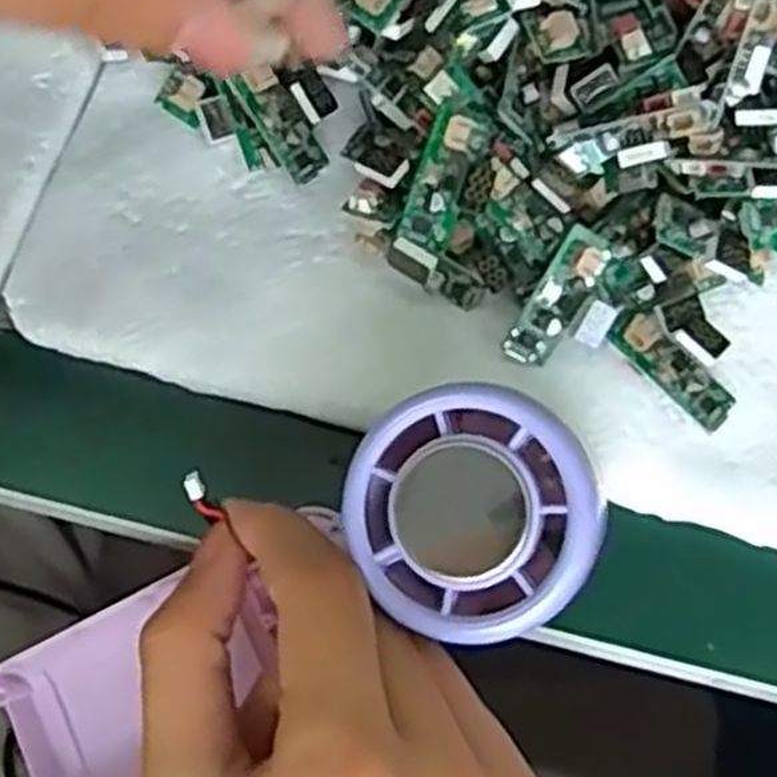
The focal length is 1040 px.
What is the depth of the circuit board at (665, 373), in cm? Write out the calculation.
Edges: (619, 313), (723, 423)
True size ≈ 4.1 cm
Apparent size = √((723 − 619)² + (423 − 313)²) = 151 px
Depth = focal length × true size / apparent size = 1040 × 4.1 / 151 = 28.2 cm
